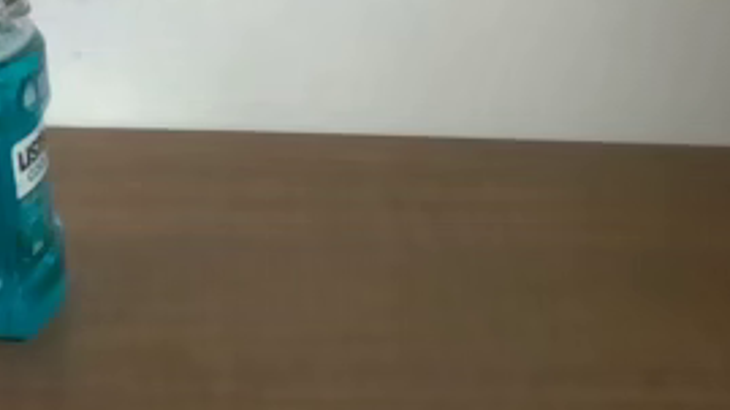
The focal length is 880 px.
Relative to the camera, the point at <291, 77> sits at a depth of 0.616 m.
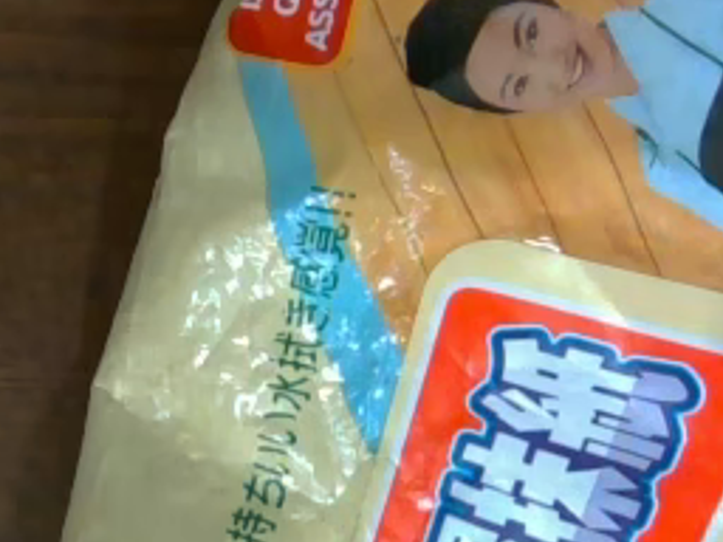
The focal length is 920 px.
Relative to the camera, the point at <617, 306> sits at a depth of 0.138 m.
